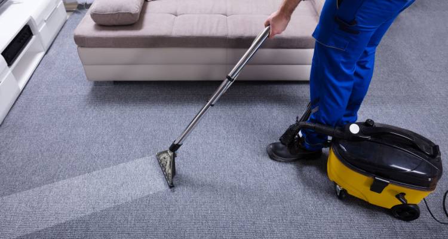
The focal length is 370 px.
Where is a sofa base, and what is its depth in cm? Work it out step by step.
Position in the image: (193, 63)
Edges: (82, 61), (309, 65)
Size in pixels = sqrt((309 - 82)^2 + (65 - 61)^2) = 227 px
True size ≈ 139.5 cm
Distance from the camera = focal length * true size / size in pixels = 370 * 139.5 / 227 = 227.4 cm
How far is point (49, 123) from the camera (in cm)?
213.9
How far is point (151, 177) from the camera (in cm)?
187.3
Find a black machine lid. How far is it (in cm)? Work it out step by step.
Position in the image: (393, 156)
Edges: (332, 143), (441, 167)
Size in pixels = sqrt((441 - 332)^2 + (167 - 143)^2) = 112 px
True size ≈ 47.3 cm
Distance from the camera = focal length * true size / size in pixels = 370 * 47.3 / 112 = 156.3 cm
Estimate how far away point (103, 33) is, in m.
2.098
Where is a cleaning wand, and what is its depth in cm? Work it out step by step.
Position in the image: (230, 78)
Edges: (162, 170), (268, 25)
Size in pixels = sqrt((268 - 162)^2 + (170 - 25)^2) = 180 px
True size ≈ 81.2 cm
Distance from the camera = focal length * true size / size in pixels = 370 * 81.2 / 180 = 166.9 cm
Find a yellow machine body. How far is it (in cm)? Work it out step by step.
Position in the image: (365, 182)
Edges: (327, 169), (417, 202)
Size in pixels = sqrt((417 - 327)^2 + (202 - 169)^2) = 96 px
True size ≈ 43.8 cm
Distance from the camera = focal length * true size / size in pixels = 370 * 43.8 / 96 = 168.8 cm
